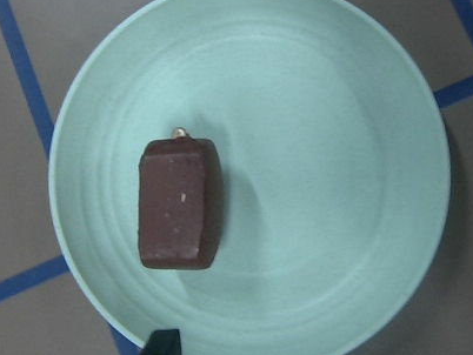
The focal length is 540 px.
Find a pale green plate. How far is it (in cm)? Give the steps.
Position in the image: (318, 111)
Opposite edges: (50, 178), (448, 178)
Apparent size = 448 − 50 = 398 px
Physical size ≈ 19.7 cm
Depth = focal length × physical size / apparent size = 540 × 19.7 / 398 = 26.7 cm
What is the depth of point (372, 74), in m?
0.287
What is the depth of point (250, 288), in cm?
28.1
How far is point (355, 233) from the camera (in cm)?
28.1
